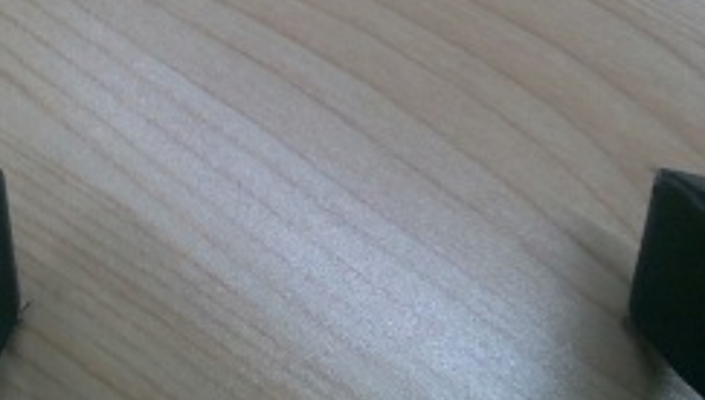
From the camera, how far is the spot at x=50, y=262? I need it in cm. 9.8 cm.
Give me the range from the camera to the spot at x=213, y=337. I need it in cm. 9.7 cm.
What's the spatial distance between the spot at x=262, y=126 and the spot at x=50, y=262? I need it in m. 0.042 m.
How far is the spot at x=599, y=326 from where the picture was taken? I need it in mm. 104 mm.
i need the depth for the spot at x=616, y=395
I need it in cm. 10.0 cm.
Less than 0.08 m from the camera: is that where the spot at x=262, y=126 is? No.
